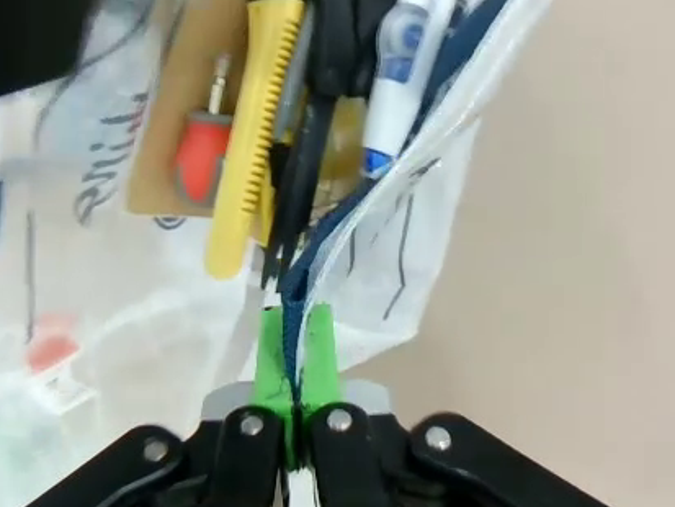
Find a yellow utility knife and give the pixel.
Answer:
(252,108)

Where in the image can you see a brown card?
[156, 161]

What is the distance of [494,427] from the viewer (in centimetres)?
40.8

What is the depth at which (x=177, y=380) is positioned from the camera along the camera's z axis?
15.44 inches

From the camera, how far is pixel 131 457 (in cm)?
9.7

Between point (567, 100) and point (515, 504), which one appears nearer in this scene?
point (515, 504)

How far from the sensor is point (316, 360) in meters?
0.130

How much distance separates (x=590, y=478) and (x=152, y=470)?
424mm

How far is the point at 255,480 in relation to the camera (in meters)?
0.092

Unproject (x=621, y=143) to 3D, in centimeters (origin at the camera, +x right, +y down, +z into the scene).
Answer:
(19.1, -7.1, 36.2)

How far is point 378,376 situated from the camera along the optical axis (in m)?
0.398

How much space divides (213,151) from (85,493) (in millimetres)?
183

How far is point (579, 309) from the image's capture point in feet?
1.272

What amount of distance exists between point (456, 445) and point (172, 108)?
19.7cm

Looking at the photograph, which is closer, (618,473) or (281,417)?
(281,417)

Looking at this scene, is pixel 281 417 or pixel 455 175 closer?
pixel 281 417

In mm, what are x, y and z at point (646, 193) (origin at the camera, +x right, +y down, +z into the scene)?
(212, -38, 369)

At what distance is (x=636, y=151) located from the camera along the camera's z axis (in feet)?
1.190

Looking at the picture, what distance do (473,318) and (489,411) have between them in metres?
0.073
